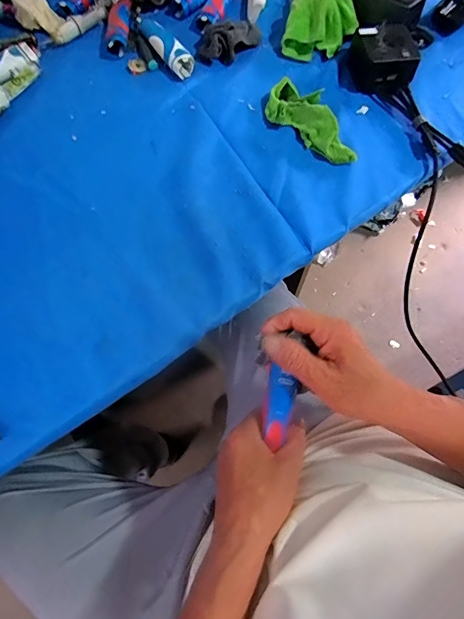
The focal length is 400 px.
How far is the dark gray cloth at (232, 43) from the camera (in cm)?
58.6
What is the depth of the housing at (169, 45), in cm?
58.0
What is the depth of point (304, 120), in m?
0.500
